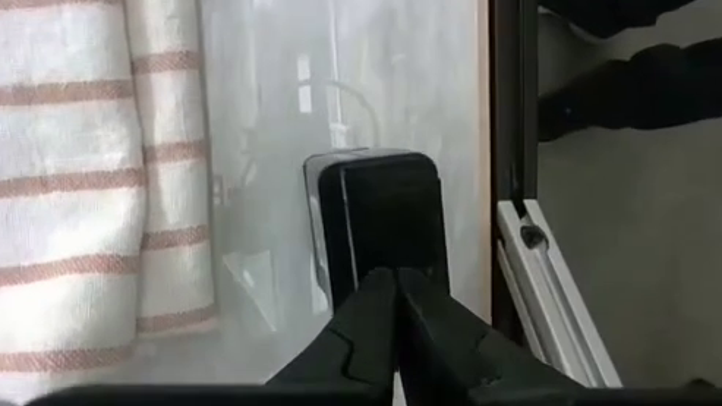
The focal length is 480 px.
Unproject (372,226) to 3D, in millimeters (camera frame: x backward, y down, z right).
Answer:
(-119, 6, 3)

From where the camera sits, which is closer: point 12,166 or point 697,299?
point 12,166

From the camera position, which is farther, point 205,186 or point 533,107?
point 533,107

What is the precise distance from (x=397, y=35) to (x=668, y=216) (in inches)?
47.77

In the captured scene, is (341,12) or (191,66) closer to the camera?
(191,66)

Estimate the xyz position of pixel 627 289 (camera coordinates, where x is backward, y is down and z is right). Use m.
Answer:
(-1.165, 0.212, 0.654)

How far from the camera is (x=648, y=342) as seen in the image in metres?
1.194

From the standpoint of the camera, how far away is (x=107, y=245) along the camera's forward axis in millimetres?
165

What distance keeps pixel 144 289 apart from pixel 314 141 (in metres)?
0.089

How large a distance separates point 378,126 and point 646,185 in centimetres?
115.2

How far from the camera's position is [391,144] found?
0.208 meters

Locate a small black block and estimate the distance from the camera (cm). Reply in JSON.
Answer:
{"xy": [380, 220], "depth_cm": 11.9}

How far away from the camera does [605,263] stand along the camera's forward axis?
114.5 cm

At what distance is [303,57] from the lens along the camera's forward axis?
196 millimetres

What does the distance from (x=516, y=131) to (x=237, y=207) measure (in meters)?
0.128

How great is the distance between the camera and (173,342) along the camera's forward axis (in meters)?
0.198

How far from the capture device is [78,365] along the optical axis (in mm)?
153

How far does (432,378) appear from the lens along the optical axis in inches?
2.90
